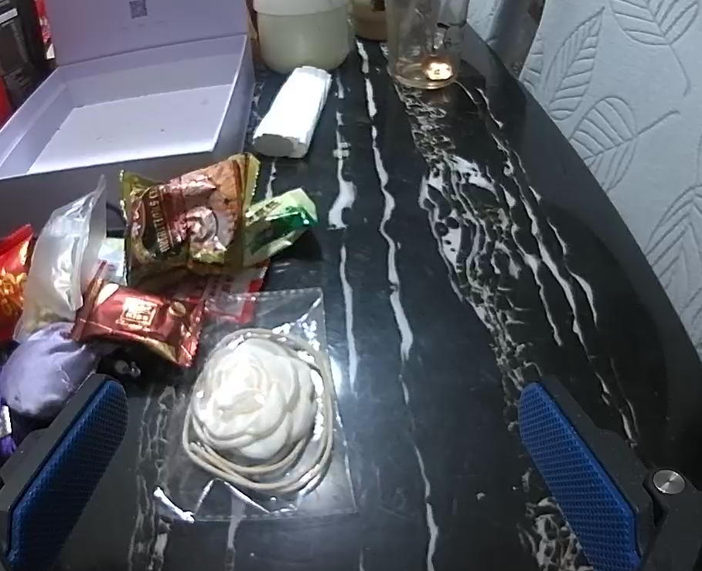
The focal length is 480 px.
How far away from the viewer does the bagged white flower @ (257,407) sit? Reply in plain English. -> The bagged white flower @ (257,407) appears at a camera distance of 21.2 cm.
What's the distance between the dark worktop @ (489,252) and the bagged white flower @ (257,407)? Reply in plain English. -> The actual distance between the dark worktop @ (489,252) and the bagged white flower @ (257,407) is close to 17.5 cm.
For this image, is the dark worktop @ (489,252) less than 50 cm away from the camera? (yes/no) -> Yes
